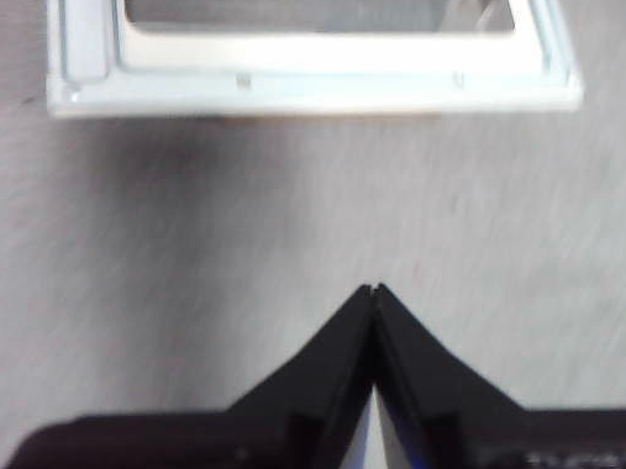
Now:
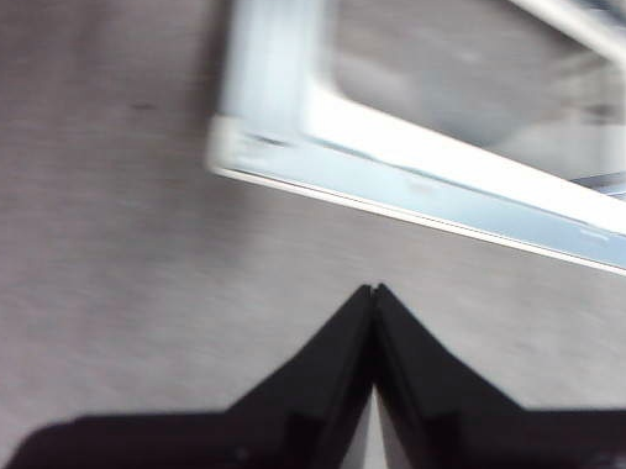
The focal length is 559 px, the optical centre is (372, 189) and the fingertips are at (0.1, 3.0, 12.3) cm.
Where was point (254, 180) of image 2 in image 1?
[94, 115]
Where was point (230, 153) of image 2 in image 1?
[58, 98]
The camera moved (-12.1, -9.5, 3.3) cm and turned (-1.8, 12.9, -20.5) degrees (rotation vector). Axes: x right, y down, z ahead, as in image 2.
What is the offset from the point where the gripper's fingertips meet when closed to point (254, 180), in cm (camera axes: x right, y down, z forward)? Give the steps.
In image 1: (94, 115)
Lens distortion: small
Corrected for the turn = (94, 115) rotated by (1.8, -12.9, 20.5) degrees = (-29, -47)
Shift in x = -29 - 254 = -283 px
Pixels from centre = -29 - 372 = -401 px
Depth = (focal length · move right - pixels from centre · move ahead) / shift = (559 · (-12.1) - (-401) · 3.3) / (-283) = (-6763.9 - (-1323.3)) / (-283) = -5440.6 / (-283) = 19.2 cm
Right of the camera = (x - centre x) · depth / focal length = (254 - 372) · 19.2 / 559 = -4.1 cm
Down from the camera = (y - centre y) · depth / focal length = (180 - 189) · 19.2 / 559 = -0.3 cm
Offset = (right, down, depth) - fingertips = (-4.1, -0.3, 19.2) - (0.1, 3.0, 12.3) = (-4.2, -3.3, 6.9) cm
Would closing now pinch that exact spot? no
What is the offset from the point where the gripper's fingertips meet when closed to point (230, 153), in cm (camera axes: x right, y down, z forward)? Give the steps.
In image 1: (58, 98)
Lens distortion: small
Corrected for the turn = (58, 98) rotated by (1.8, -12.9, 20.5) degrees = (-67, -84)
Shift in x = -67 - 230 = -297 px
Pixels from centre = -67 - 372 = -439 px
Depth = (focal length · move right - pixels from centre · move ahead) / shift = (559 · (-12.1) - (-439) · 3.3) / (-297) = (-6763.9 - (-1448.7)) / (-297) = -5315.2 / (-297) = 17.9 cm
Right of the camera = (x - centre x) · depth / focal length = (230 - 372) · 17.9 / 559 = -4.5 cm
Down from the camera = (y - centre y) · depth / focal length = (153 - 189) · 17.9 / 559 = -1.2 cm
Offset = (right, down, depth) - fingertips = (-4.5, -1.2, 17.9) - (0.1, 3.0, 12.3) = (-4.6, -4.2, 5.6) cm
Would closing now pinch that exact spot? no
